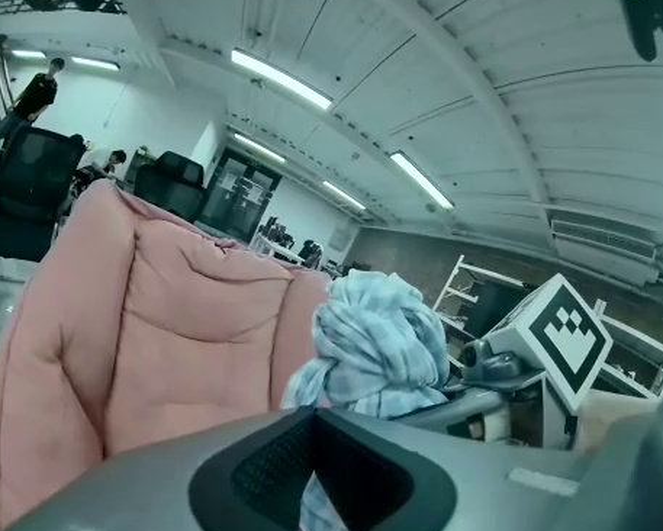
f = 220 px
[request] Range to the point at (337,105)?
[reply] The point at (337,105) sits about 2.83 m away.
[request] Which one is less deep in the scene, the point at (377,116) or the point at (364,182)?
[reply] The point at (377,116).
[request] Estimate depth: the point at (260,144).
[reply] It's roughly 4.43 m from the lens.
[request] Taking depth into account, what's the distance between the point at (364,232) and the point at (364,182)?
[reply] It comes to 1.13 m.
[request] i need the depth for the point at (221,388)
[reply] Around 0.40 m.
